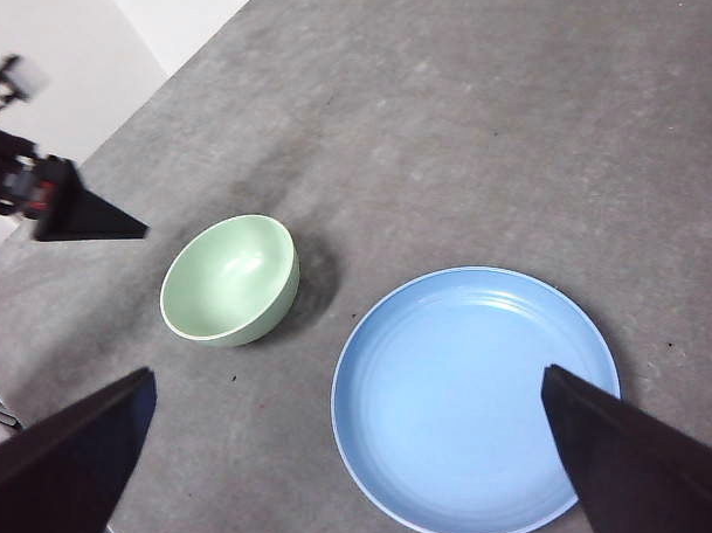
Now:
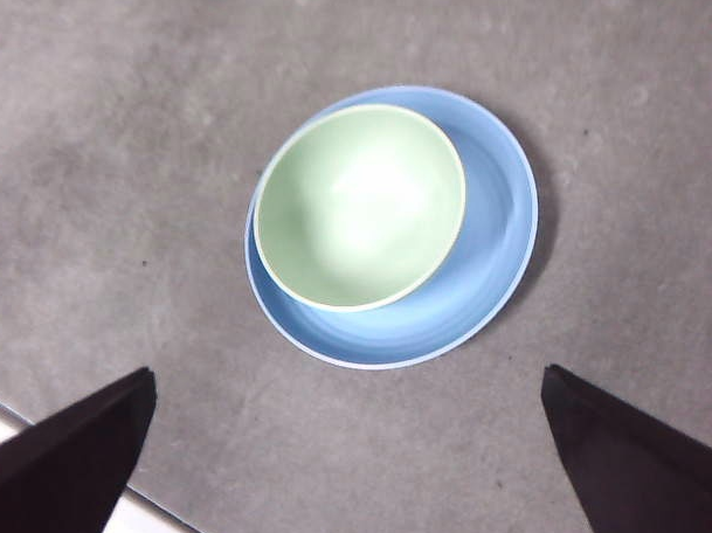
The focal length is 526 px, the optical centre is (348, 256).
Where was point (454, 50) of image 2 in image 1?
[549, 243]
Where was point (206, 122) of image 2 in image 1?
[315, 262]
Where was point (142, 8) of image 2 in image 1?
[279, 159]
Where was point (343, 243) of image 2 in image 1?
[423, 400]
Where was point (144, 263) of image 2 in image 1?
[234, 378]
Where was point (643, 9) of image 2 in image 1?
out of view
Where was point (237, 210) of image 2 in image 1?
[328, 347]
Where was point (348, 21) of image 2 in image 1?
[455, 201]
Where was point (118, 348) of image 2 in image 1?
[192, 456]
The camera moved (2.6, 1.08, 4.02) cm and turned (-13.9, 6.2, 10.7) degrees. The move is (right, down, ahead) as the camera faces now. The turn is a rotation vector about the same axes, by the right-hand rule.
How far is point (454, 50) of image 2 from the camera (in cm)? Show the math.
Same point in image 1: (549, 243)
Lens distortion: small
Without the rotation = (549, 243) rotated by (13.9, -6.2, -10.7) degrees = (476, 82)
Parallax in y = 82 - 50 = 32 px
Pixels from centre = 82 - 256 = -174 px
Depth = (focal length * move down - pixels from centre * move ahead) / parallax = (526 * 1.08 - (-174) * 4.02) / 32 = (568.08 - (-699.48)) / 32 = 1267.56 / 32 = 39.6 cm
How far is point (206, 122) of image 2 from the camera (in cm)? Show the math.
Same point in image 1: (315, 262)
Lens distortion: small
Without the rotation = (315, 262) rotated by (13.9, -6.2, -10.7) degrees = (245, 144)
Parallax in x = 245 - 206 = 39 px
Pixels from centre = 245 - 348 = -103 px
Depth = (focal length * move right - pixels from centre * move ahead) / parallax = (526 * 2.6 - (-103) * 4.02) / 39 = (1367.6 - (-414.06)) / 39 = 1781.66 / 39 = 45.7 cm
